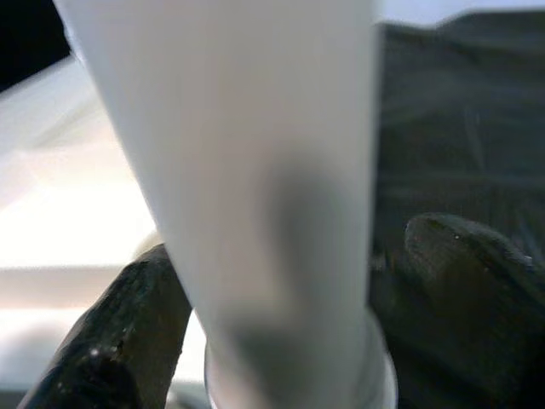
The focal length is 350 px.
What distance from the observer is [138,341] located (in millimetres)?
63

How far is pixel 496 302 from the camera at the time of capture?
0.07m

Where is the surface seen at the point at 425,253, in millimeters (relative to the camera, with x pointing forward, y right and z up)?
(88, 39, -14)

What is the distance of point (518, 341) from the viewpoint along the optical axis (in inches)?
2.47

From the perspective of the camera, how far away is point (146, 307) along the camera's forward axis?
67 mm

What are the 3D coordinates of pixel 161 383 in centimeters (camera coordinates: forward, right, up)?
(6.9, -2.2, -3.7)

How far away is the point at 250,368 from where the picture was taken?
75 mm

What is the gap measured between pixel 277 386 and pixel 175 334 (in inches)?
0.98

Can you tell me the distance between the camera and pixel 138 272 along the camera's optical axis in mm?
73

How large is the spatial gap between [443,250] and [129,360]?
7.2 centimetres

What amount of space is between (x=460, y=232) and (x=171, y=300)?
70 millimetres

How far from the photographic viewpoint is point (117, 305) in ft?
0.21

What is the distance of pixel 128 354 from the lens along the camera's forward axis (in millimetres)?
60
